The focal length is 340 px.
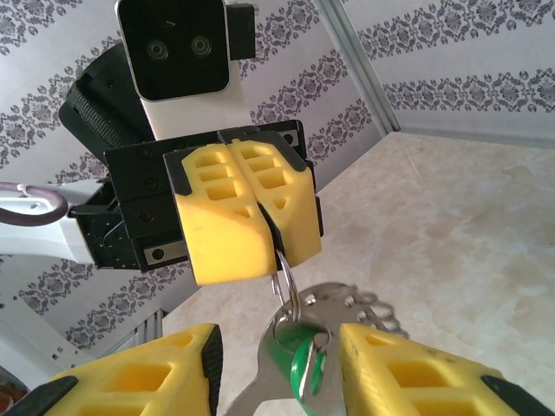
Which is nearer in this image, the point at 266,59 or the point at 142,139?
the point at 142,139

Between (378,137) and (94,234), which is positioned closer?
(94,234)

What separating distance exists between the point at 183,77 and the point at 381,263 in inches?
17.17

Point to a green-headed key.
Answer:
(304, 374)

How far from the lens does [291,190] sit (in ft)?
0.389

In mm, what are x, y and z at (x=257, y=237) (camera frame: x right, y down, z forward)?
(-6, 8, 103)

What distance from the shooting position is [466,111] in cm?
63.9

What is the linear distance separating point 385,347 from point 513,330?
0.353 meters

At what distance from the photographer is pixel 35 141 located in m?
0.644

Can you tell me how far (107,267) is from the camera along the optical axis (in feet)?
0.902

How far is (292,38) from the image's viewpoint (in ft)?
2.449

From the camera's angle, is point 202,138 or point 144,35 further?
point 202,138

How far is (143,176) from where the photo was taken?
15.8 centimetres

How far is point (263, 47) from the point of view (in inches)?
28.80

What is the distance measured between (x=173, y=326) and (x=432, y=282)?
20.81 inches

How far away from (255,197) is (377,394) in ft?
0.236

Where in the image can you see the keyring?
(285, 276)

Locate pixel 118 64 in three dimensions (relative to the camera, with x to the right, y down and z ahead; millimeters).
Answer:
(-96, -89, 205)

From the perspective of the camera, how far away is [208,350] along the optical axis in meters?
0.082
